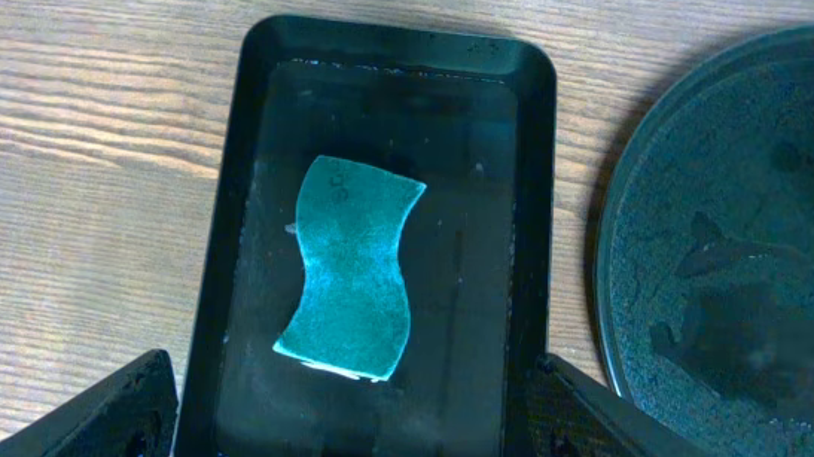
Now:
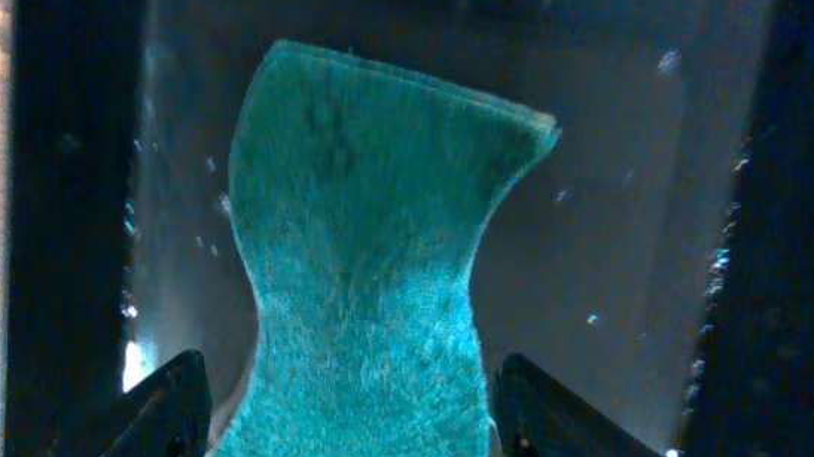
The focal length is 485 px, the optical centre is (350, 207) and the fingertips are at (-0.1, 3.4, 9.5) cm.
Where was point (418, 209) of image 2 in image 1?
[374, 215]
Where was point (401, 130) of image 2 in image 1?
[366, 184]
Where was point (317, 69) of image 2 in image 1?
[333, 163]
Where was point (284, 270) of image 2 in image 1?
[319, 245]
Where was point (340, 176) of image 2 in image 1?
[343, 202]
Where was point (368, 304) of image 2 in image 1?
[354, 252]
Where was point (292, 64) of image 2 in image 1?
[324, 162]
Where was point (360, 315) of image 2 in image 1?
[351, 256]
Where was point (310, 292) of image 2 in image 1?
[330, 253]
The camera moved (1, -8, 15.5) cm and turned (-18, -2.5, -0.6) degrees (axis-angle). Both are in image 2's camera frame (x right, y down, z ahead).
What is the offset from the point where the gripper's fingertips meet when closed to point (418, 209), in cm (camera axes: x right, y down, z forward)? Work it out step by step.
Same point in image 1: (374, 215)
Lens distortion: small
Corrected for the turn = (374, 215) rotated by (18, 2.5, 0.6) degrees = (398, 58)
Parallax in y = 58 − 209 = -151 px
Pixels from centre = 58 − 207 = -149 px
Depth = (focal length × move down − pixels from centre × move ahead) ÷ parallax = (485 × (-8) − (-149) × 15.5) ÷ (-151) = (-3880 − (-2309.5)) ÷ (-151) = -1570.5 ÷ (-151) = 10.4 cm
Right of the camera = (x − centre x) × depth ÷ focal length = (418 − 350) × 10.4 ÷ 485 = 1.5 cm
Down from the camera = (y − centre y) × depth ÷ focal length = (209 − 207) × 10.4 ÷ 485 = 0.0 cm
Offset = (right, down, depth) − fingertips = (1.5, 0.0, 10.4) − (-0.1, 3.4, 9.5) = (1.6, -3.4, 0.9) cm
If I closed now, would that point be between the fingertips? no
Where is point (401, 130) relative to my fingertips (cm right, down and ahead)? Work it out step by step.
Same point in image 1: (366, 184)
Lens distortion: small
Corrected for the turn = (366, 184) rotated by (18, 2.5, 0.6) degrees = (390, 24)
Parallax in y = 24 − 130 = -106 px
Pixels from centre = 24 − 207 = -183 px
Depth = (focal length × move down − pixels from centre × move ahead) ÷ parallax = (485 × (-8) − (-183) × 15.5) ÷ (-106) = (-3880 − (-2836.5)) ÷ (-106) = -1043.5 ÷ (-106) = 9.8 cm
Right of the camera = (x − centre x) × depth ÷ focal length = (401 − 350) × 9.8 ÷ 485 = 1.0 cm
Down from the camera = (y − centre y) × depth ÷ focal length = (130 − 207) × 9.8 ÷ 485 = -1.6 cm
Offset = (right, down, depth) − fingertips = (1.0, -1.6, 9.8) − (-0.1, 3.4, 9.5) = (1.1, -5.0, 0.3) cm
If I closed now, would that point be between the fingertips? no
